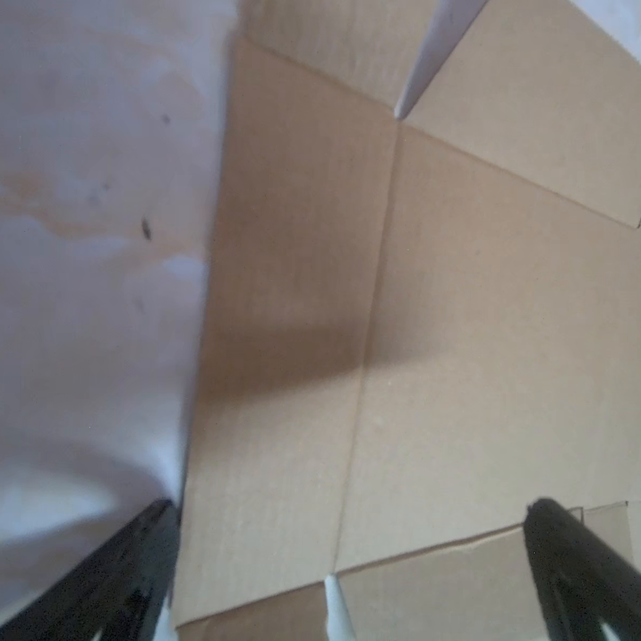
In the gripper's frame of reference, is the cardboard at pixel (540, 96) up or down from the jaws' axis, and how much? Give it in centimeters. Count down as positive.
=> -9.6
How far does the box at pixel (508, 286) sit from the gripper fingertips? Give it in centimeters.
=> 10.0
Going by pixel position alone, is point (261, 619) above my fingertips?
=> no
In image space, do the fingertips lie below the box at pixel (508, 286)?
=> yes
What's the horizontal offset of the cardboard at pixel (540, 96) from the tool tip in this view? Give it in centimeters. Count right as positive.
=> +7.1
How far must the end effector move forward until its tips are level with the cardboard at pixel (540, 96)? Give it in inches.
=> 3.6
